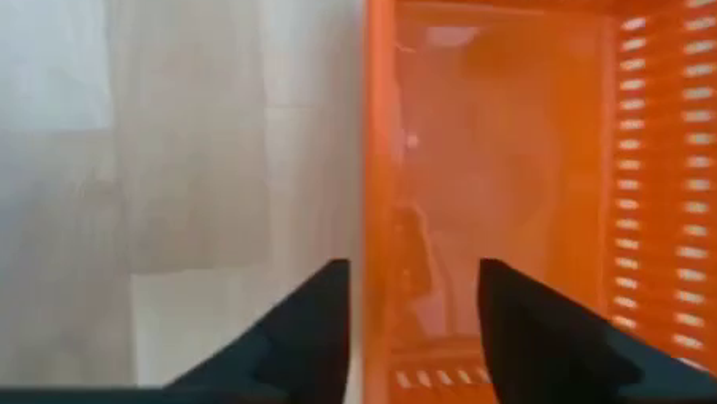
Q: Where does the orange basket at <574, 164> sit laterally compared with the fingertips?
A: Just about 63 mm to the right.
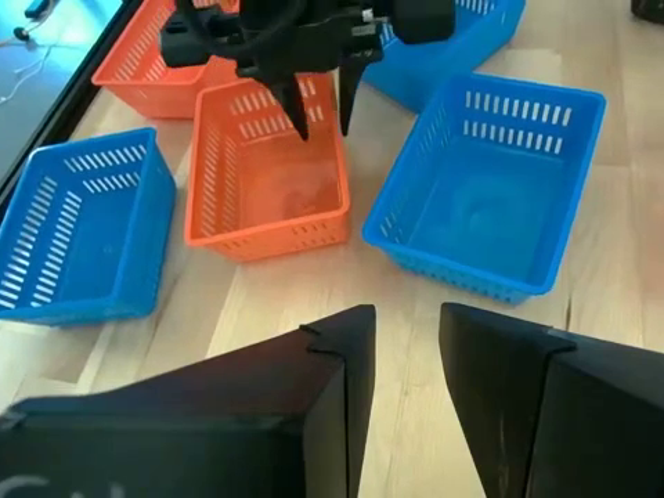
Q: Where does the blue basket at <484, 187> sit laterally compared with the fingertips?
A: Just about 84 mm to the right.
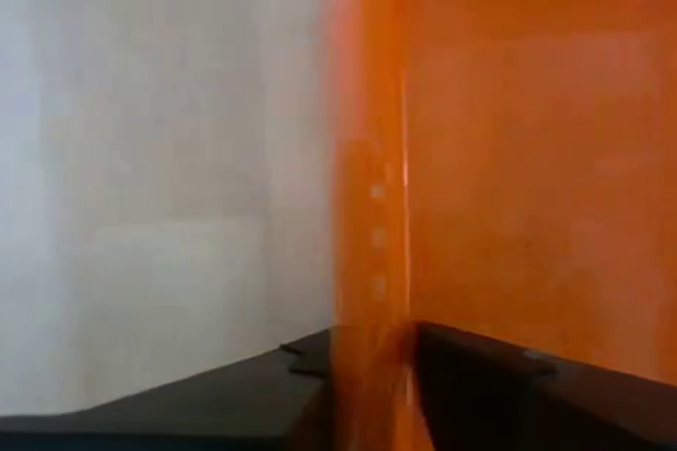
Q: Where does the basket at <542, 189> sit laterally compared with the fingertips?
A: Just about 35 mm to the right.
